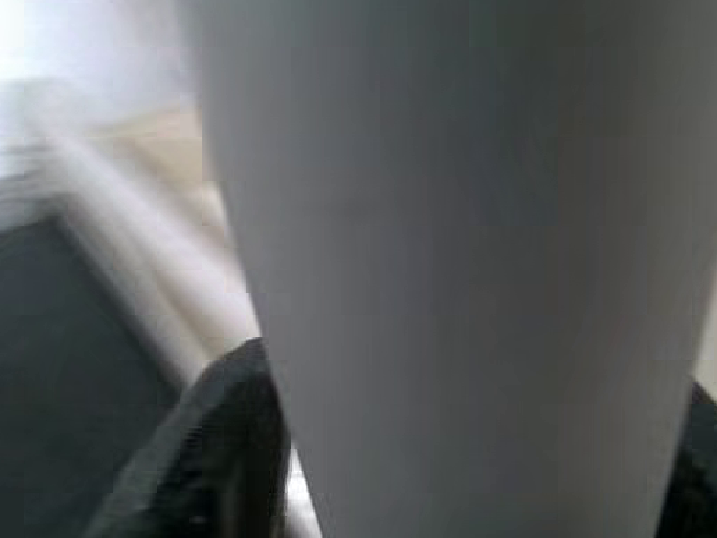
What's the camera's distance to the spot at pixel [507, 25] (centimetres)?
=> 3.6 cm
For the spot at pixel [195, 474] and the spot at pixel [604, 4], whose distance to the camera is larger?
=> the spot at pixel [195, 474]
Estimate the true distance between the spot at pixel [607, 303] and the spot at pixel [195, 474]. Use centimetres.
=> 4.5 cm
what is distance between the spot at pixel [703, 456] and the spot at pixel [604, 4]
Use centimetres.
=> 4.7 cm
How far does the camera sit from the spot at pixel [607, 303] (centimetres)?
=> 4.6 cm
Quick one: depth of the spot at pixel [703, 456] (centimetres)?
=> 5.7 cm
Tell me the distance from the viewpoint to the spot at pixel [208, 393]. Use centimetres.
=> 7.0 cm
Give the depth of the spot at pixel [229, 471] relative to the camera. Use centimetres.
=> 6.2 cm
